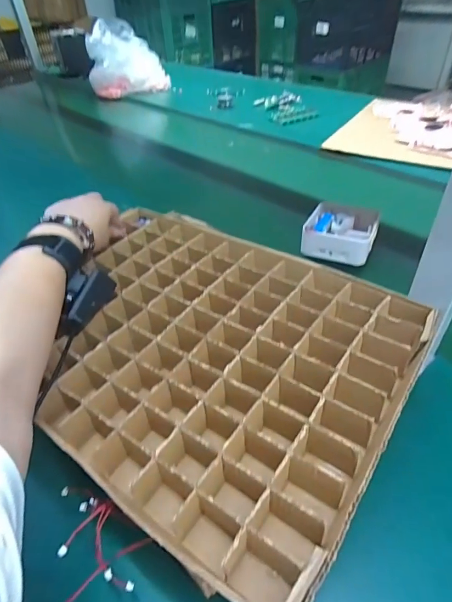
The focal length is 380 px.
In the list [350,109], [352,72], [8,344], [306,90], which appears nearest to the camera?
[8,344]

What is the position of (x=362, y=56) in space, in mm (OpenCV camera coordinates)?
(866, -1551, 2414)

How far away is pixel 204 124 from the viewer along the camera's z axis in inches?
40.28

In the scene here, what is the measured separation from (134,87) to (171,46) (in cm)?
154.8

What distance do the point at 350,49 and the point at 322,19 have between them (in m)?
0.240

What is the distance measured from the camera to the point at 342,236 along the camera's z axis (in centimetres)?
54.5

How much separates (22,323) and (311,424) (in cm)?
22.1

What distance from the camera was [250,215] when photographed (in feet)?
2.296

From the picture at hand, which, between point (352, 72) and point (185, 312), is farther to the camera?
point (352, 72)

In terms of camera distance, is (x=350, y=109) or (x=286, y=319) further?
(x=350, y=109)

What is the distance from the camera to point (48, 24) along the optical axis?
88.17 inches

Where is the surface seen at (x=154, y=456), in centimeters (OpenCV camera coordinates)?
(-5.2, 11.4, 27.7)

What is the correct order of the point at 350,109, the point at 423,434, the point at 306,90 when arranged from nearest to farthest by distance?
1. the point at 423,434
2. the point at 350,109
3. the point at 306,90

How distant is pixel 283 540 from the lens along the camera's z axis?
266 mm

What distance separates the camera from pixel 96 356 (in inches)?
14.03

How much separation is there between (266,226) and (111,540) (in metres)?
0.519

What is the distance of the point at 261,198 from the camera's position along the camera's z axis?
2.376 ft

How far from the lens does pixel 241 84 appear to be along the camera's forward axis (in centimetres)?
122.4

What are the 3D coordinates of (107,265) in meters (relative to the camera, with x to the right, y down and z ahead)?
(-0.148, -0.045, 0.477)

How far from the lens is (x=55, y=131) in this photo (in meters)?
1.538

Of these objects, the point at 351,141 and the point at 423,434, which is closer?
the point at 423,434

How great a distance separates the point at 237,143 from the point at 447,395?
28.45 inches

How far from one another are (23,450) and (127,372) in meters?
0.114
